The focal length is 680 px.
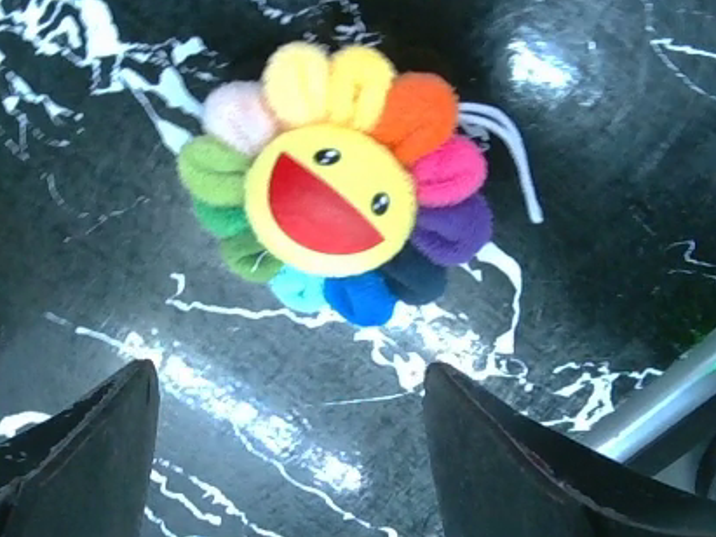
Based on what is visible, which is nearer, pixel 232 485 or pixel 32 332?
pixel 32 332

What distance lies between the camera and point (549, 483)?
8.4 centimetres

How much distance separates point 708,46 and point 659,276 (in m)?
0.056

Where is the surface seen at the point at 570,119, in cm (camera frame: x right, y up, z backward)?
(4.9, 3.4, -16.4)

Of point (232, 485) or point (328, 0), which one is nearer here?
point (328, 0)

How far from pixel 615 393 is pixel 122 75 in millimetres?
157

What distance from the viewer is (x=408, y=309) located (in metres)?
0.188

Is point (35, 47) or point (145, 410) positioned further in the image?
point (35, 47)

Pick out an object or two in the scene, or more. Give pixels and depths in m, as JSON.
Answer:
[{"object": "rainbow flower toy", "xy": [337, 189], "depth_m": 0.153}]

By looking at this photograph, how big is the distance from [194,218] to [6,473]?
0.105 m

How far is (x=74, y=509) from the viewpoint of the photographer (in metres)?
0.090

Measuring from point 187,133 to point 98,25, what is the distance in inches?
1.27

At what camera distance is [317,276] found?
0.564 feet

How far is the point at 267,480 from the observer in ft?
0.722

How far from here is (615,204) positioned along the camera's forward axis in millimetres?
173

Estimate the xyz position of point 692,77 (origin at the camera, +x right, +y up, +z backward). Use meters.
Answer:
(0.074, 0.042, -0.158)

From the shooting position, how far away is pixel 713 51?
0.511 feet

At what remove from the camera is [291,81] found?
14.5cm
